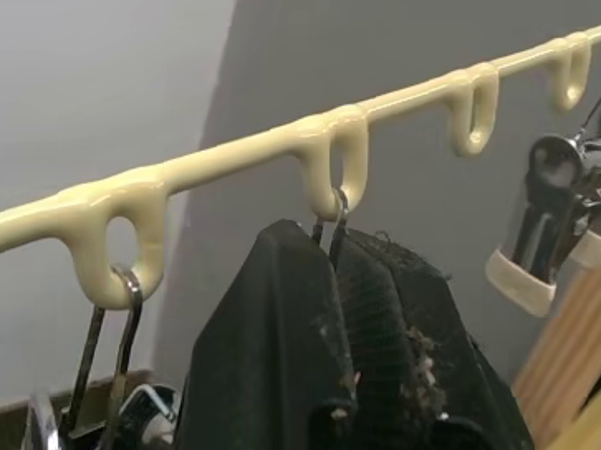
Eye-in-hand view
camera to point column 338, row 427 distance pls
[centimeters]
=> approx. 6.4 centimeters
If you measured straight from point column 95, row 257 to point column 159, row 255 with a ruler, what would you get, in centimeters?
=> approx. 0.9 centimeters
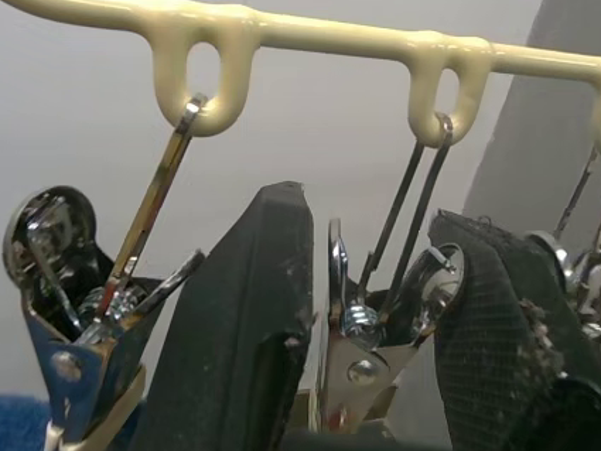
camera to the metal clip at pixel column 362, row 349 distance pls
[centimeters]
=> approx. 10.6 centimeters
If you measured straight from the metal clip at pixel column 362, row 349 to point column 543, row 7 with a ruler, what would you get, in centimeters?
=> approx. 81.4 centimeters
